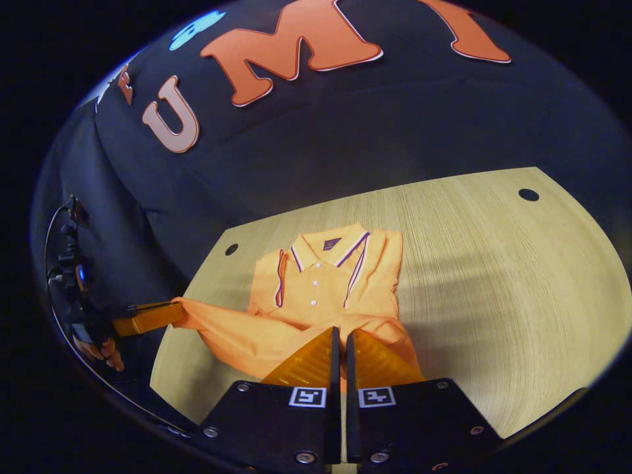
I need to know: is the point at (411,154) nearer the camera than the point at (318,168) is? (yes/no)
Yes
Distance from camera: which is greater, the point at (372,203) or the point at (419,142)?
The point at (372,203)
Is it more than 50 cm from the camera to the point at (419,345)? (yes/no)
No
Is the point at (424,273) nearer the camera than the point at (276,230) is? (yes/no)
Yes
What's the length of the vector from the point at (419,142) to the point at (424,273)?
33.3 cm
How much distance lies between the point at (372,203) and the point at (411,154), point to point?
17.0 cm
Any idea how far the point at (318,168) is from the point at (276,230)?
22.7 cm
